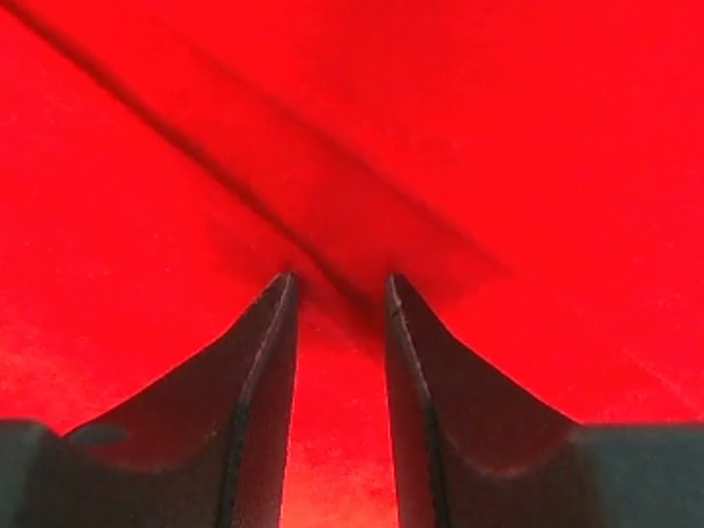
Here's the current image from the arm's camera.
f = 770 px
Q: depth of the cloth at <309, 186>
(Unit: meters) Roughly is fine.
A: 0.13 m
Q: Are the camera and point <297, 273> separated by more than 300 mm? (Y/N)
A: N
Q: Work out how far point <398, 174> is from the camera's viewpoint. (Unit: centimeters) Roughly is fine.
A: 13 cm
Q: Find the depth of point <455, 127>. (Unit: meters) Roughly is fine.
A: 0.12 m
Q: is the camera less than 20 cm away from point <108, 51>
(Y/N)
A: Y
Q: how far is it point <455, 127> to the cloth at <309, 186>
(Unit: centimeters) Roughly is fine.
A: 3 cm
